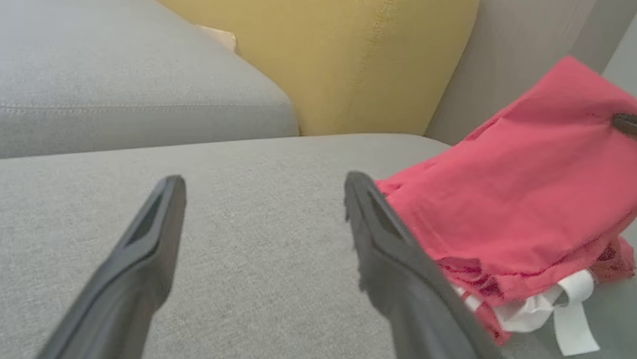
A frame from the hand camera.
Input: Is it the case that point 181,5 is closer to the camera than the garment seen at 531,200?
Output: no
